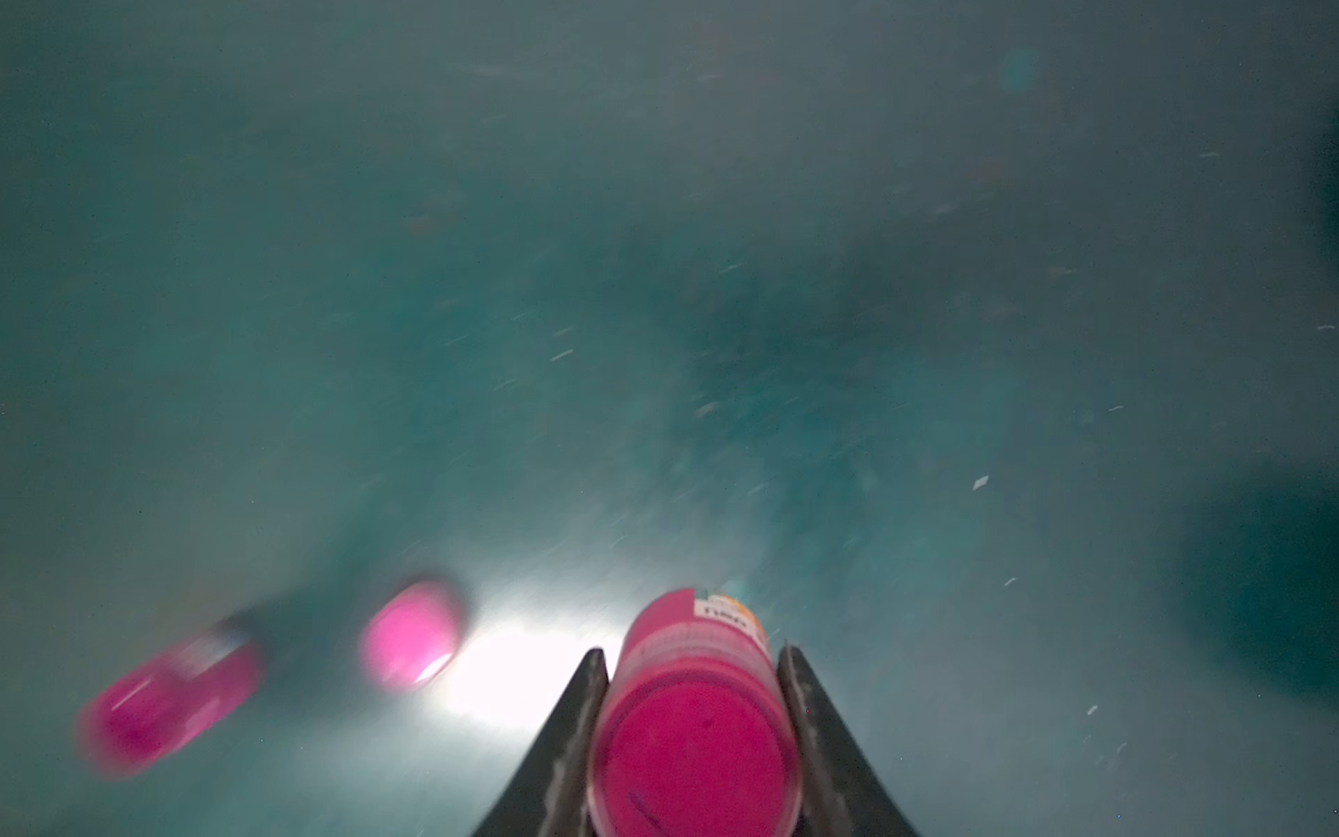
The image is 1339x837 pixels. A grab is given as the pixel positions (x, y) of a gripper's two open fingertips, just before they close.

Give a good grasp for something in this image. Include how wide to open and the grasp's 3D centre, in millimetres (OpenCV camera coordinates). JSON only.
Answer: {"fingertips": [[347, 626], [490, 635]], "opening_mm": 61, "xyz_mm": [-110, 86, 195]}

